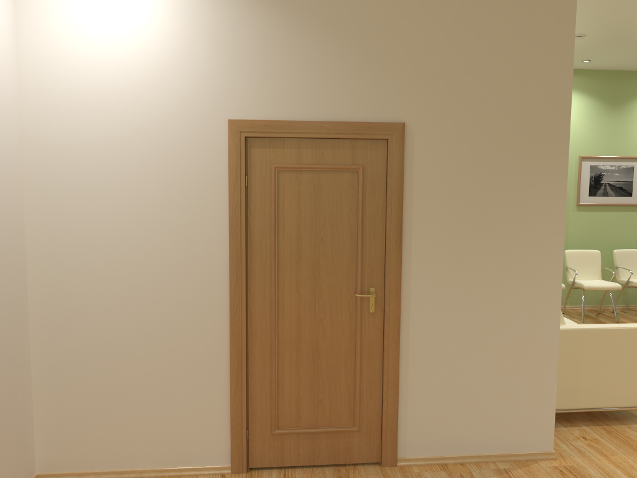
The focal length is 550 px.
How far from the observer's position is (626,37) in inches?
234

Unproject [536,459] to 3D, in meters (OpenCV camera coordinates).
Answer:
(1.40, 1.42, 3.54)

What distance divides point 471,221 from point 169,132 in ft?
6.11

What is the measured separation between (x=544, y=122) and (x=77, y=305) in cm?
297

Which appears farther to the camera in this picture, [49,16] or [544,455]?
[544,455]

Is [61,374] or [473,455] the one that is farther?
[473,455]

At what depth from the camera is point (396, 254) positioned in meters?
3.32

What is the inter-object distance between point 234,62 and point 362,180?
994 millimetres

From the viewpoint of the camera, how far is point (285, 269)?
3286mm

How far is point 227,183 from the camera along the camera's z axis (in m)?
3.19

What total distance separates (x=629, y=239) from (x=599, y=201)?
727 millimetres

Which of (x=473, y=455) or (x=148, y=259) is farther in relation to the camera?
(x=473, y=455)

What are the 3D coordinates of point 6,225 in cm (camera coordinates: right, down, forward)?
(-163, -7, 288)

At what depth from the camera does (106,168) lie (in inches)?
123

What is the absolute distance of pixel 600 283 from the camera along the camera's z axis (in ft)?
23.5

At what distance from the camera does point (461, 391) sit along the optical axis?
3.47 metres

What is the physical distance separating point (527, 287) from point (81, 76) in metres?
2.91

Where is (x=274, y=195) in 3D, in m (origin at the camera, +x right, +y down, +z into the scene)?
(-0.26, -0.25, 3.23)

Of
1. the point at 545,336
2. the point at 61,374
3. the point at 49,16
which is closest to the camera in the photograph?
the point at 49,16

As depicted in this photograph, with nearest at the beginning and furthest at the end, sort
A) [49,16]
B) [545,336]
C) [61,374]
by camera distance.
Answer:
[49,16] < [61,374] < [545,336]

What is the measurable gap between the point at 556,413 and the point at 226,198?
120 inches

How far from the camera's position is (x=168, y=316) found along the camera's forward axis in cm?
323

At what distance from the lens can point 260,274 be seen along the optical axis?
327 cm
